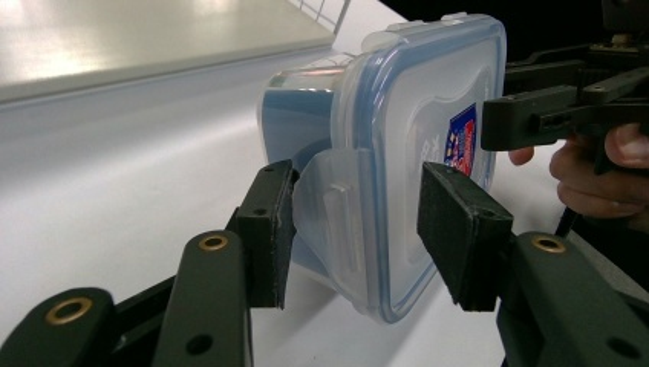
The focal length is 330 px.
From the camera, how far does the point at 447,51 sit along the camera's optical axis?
12.0 cm

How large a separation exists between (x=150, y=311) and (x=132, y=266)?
0.304 ft

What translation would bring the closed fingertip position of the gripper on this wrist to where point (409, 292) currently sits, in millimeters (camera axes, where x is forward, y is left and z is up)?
(18, -24, -37)

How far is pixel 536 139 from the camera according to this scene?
14.2cm

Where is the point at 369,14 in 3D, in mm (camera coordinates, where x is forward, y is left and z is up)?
(461, -65, 235)

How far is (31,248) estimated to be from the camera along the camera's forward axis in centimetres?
13.6

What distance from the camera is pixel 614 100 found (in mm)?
138

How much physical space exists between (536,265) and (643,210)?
209 mm

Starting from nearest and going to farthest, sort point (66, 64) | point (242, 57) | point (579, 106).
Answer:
point (579, 106) < point (66, 64) < point (242, 57)

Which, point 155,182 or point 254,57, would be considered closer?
point 155,182

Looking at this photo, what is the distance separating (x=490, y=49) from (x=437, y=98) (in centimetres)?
6.4

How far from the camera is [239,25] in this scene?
0.997 ft

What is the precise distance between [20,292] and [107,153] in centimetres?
7.8

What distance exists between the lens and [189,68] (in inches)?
9.69

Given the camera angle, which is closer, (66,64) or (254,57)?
(66,64)

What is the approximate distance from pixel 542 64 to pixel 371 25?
0.29m

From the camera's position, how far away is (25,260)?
13.3 centimetres

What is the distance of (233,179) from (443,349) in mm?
146

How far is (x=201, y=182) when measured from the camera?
18.6 cm

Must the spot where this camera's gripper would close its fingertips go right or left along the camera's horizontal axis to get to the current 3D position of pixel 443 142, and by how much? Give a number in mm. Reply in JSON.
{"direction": "right", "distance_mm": 37}

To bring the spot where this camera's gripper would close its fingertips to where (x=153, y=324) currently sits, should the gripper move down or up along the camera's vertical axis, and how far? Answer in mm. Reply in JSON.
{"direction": "down", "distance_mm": 21}

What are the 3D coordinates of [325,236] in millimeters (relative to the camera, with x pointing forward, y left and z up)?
(115, -1, -18)

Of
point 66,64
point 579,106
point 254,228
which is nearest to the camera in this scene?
point 254,228

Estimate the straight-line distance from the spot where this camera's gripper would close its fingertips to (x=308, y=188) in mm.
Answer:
17

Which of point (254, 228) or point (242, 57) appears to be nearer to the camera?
point (254, 228)

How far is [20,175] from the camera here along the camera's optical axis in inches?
6.10

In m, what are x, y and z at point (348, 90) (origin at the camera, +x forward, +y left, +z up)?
(0.093, -0.007, 0.026)
